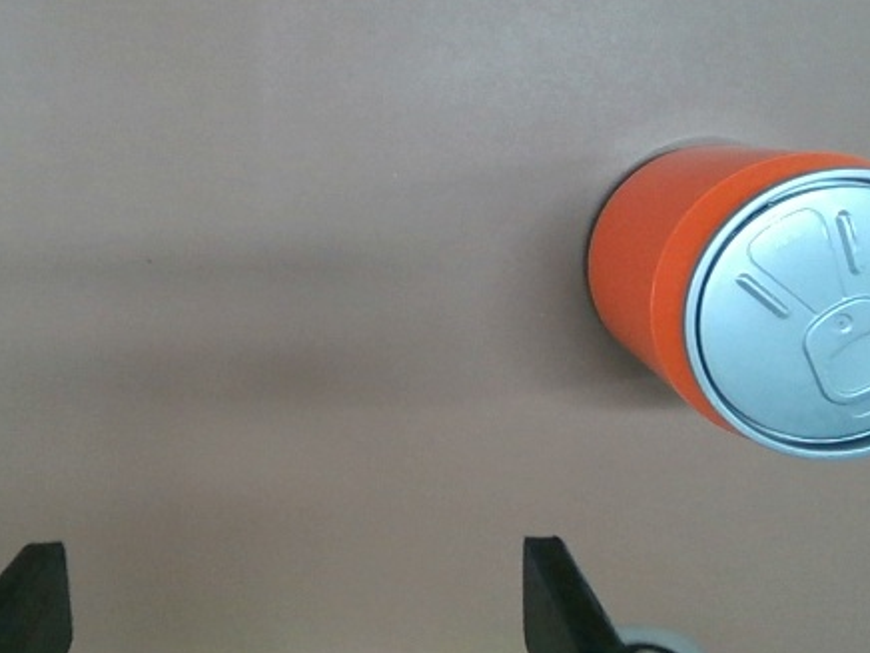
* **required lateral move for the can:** right
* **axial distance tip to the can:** 0.258 m
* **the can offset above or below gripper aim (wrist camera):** up by 0.018 m
